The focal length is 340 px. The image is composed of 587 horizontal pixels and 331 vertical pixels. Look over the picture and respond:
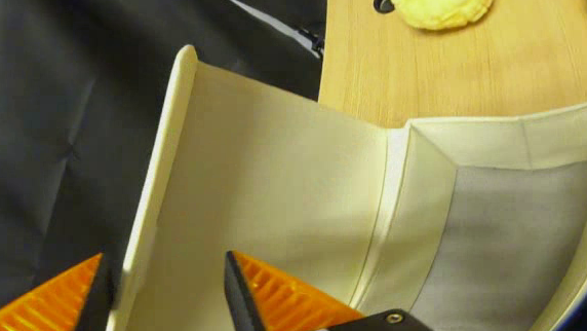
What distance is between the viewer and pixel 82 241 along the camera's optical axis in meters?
0.63

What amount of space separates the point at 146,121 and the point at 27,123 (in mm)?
280

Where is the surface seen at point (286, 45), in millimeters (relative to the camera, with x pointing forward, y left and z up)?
(947, 3, 398)

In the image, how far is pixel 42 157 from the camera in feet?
1.89

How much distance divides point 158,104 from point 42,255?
499 millimetres

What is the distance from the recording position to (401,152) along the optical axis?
238mm

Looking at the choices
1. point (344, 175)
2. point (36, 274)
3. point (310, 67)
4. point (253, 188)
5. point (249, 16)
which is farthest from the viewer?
point (310, 67)

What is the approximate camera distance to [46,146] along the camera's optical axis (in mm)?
579

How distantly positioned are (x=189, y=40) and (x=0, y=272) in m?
0.82

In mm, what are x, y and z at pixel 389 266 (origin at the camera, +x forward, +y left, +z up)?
(236, -77, -85)

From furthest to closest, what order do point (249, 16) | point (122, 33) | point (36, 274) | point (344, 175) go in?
point (249, 16)
point (122, 33)
point (36, 274)
point (344, 175)

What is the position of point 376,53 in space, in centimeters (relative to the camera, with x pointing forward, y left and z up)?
(52.0, -14.8, 19.6)

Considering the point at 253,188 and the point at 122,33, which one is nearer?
the point at 253,188

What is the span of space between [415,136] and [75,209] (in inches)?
27.22

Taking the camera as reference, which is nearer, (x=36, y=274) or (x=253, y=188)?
(x=253, y=188)

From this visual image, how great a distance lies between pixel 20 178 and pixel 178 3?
632 millimetres

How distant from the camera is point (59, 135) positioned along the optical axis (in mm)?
595

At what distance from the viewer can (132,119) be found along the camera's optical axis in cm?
69.5

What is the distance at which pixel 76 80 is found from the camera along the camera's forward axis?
61.0cm

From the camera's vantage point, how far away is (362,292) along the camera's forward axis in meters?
0.23

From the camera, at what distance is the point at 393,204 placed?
233 millimetres

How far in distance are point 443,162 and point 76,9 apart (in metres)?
0.83

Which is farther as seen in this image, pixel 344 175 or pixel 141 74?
pixel 141 74
